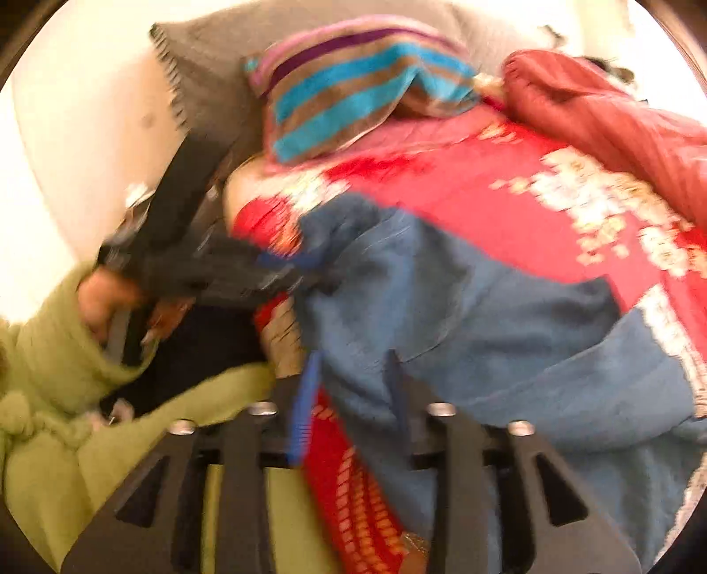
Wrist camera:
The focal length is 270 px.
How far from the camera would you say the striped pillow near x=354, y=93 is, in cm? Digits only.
44.5
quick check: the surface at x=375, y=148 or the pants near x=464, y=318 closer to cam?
pants near x=464, y=318
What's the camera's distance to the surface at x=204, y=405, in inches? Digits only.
7.1
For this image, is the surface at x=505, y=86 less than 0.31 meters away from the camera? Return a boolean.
False
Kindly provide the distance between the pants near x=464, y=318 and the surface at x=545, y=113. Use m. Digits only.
0.696
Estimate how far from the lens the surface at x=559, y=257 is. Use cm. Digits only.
22.0
